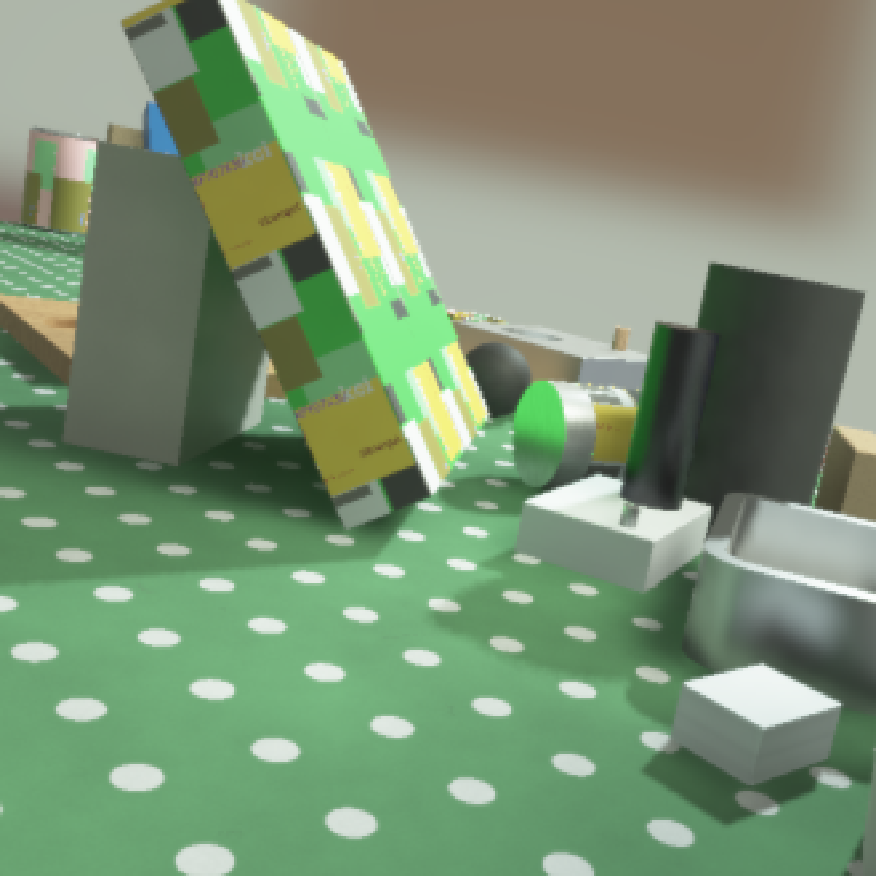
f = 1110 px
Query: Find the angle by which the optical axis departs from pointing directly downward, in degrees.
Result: 78
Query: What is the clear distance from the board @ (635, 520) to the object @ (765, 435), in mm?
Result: 4
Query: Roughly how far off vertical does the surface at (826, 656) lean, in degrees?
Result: 0
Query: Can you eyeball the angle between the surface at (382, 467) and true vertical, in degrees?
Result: 0
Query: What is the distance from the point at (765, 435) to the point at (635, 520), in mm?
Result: 80
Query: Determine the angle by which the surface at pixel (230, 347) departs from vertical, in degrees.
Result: 0
